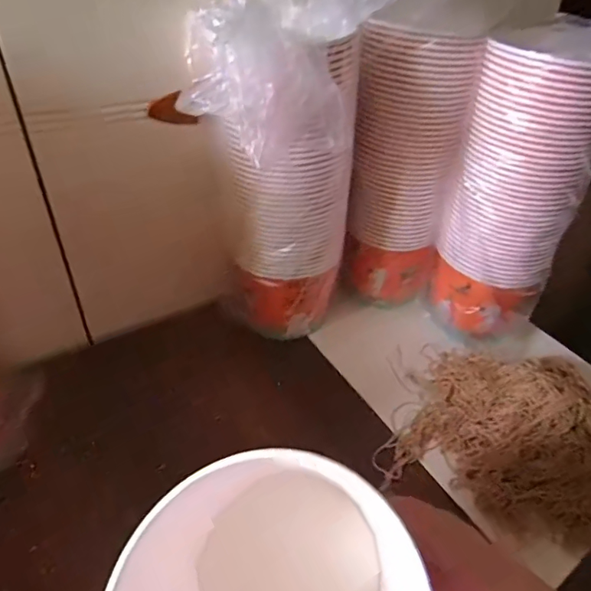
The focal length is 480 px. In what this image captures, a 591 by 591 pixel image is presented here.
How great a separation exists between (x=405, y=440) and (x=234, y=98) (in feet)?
1.470

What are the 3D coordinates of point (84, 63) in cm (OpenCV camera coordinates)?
(-36.9, -41.0, 85.7)

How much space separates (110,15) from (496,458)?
0.910 metres

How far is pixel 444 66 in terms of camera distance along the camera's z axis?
55.4 centimetres

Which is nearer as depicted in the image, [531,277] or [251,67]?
[251,67]

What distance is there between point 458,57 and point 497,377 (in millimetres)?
416

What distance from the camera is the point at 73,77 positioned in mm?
866

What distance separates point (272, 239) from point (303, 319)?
0.149m

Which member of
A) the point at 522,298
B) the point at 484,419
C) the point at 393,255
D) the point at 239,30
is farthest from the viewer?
the point at 393,255

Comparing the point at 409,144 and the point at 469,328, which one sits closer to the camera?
the point at 409,144

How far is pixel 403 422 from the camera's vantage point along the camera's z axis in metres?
0.638

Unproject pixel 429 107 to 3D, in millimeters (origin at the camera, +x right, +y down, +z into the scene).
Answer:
(171, -239, 588)

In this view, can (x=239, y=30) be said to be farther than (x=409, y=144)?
No

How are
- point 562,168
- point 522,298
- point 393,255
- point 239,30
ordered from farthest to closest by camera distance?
1. point 393,255
2. point 522,298
3. point 562,168
4. point 239,30

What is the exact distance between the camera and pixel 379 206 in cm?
68.3

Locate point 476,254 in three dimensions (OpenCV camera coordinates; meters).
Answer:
(0.254, -0.057, 0.654)

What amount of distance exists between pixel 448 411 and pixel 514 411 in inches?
3.26

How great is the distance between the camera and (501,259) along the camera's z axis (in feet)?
2.122

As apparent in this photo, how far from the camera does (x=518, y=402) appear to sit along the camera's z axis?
60.7 centimetres

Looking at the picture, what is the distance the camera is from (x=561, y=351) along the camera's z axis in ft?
2.536

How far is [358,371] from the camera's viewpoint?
2.303 ft

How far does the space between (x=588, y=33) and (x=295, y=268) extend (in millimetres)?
476

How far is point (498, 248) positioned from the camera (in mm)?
637
